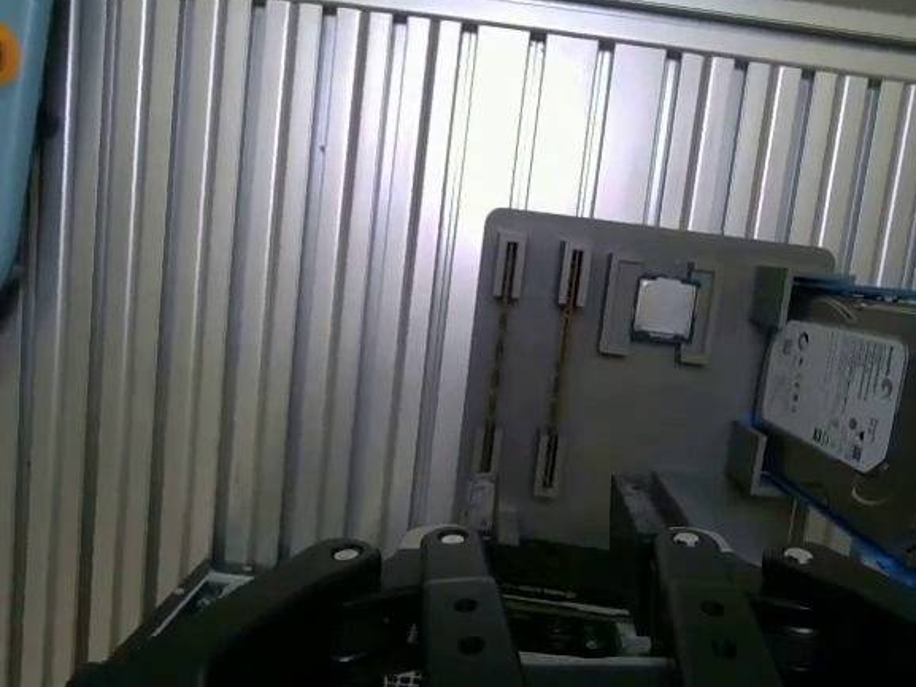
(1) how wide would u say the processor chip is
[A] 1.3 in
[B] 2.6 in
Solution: A
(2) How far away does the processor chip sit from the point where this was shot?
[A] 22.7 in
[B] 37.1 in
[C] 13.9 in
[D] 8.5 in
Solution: C
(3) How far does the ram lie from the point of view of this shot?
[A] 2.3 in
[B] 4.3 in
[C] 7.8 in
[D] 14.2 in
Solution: D
